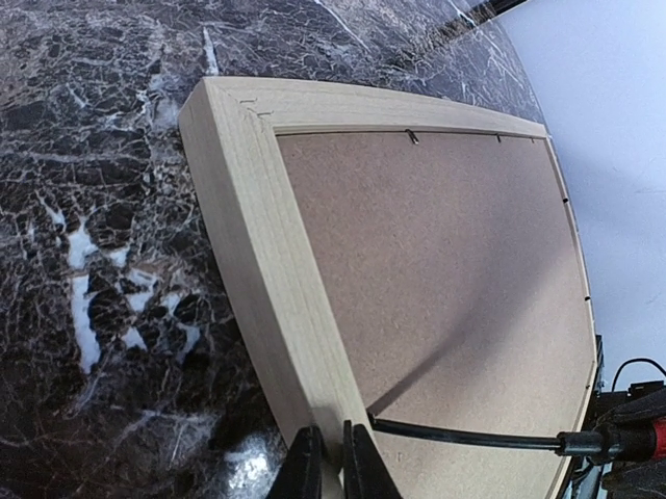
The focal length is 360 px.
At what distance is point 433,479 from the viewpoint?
0.139 meters

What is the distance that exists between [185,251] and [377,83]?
146 millimetres

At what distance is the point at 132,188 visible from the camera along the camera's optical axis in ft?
0.309

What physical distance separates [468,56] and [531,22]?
456 mm

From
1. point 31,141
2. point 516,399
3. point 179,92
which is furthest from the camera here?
point 516,399

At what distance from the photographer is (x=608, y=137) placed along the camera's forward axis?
0.498 metres

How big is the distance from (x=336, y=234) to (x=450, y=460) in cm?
12.5

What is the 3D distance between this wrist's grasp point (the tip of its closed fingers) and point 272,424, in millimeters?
26

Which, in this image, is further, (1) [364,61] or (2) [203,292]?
(1) [364,61]

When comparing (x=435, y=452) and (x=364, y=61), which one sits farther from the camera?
(x=364, y=61)

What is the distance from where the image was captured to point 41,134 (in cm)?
7.7

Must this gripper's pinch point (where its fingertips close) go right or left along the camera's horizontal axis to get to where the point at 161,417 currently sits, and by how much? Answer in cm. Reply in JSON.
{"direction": "left", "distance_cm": 4.9}

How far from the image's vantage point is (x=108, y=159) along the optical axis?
91 millimetres

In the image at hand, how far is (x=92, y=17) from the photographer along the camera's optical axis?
0.089m

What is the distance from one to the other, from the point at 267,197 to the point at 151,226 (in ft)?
0.119

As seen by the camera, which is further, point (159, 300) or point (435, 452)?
point (435, 452)

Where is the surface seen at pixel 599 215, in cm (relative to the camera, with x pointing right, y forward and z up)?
(52.7, 53.9, 6.7)

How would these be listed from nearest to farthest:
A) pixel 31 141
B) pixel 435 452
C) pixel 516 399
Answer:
pixel 31 141 → pixel 435 452 → pixel 516 399

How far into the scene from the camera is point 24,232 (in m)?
0.072

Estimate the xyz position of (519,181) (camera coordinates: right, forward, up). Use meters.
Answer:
(0.168, 0.271, 0.060)

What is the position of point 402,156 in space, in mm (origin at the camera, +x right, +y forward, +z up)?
(38, 166, 46)

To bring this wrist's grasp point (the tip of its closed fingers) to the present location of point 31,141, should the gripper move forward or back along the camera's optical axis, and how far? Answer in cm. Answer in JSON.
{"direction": "back", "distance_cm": 1.7}

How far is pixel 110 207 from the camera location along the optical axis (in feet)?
0.293

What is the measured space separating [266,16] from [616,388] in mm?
869

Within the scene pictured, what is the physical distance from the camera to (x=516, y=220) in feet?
0.819

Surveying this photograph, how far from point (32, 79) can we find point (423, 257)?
17.1cm

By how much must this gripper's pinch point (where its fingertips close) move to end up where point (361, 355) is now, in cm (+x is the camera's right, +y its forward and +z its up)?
(1.1, 3.4, 1.6)
